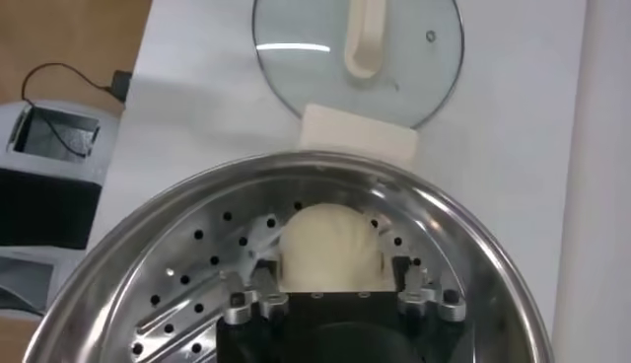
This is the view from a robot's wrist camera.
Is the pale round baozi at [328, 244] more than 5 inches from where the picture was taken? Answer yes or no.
yes
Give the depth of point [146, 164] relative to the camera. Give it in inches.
15.2 inches, roughly.
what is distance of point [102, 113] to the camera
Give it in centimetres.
Estimated at 88.5 centimetres.
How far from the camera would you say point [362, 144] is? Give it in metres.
Close to 0.213 metres.
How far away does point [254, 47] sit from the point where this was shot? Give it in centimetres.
Close to 41.3 centimetres.
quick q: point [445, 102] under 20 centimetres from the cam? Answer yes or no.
no
